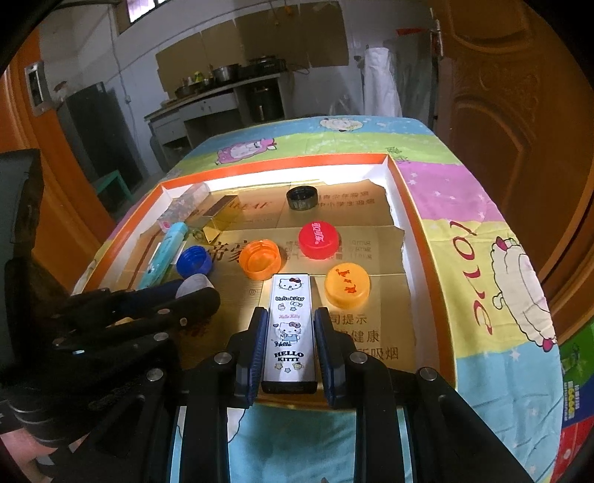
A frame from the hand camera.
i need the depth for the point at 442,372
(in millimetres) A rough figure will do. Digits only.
84
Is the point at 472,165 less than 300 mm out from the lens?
No.
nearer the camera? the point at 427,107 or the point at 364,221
point at 364,221
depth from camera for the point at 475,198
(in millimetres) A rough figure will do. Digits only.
198
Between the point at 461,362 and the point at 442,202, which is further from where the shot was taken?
point at 442,202
